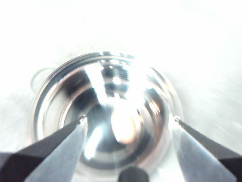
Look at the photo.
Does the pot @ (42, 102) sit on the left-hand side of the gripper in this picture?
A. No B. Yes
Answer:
B
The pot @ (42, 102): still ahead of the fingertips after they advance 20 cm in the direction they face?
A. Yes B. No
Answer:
B
